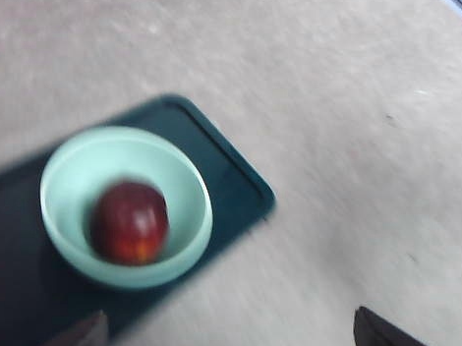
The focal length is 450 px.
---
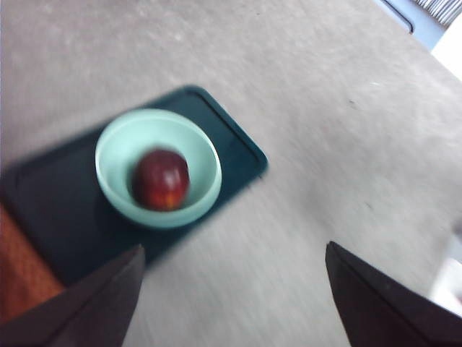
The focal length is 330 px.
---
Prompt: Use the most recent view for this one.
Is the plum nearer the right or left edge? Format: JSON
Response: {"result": "left"}

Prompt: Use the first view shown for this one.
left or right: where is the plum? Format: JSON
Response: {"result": "left"}

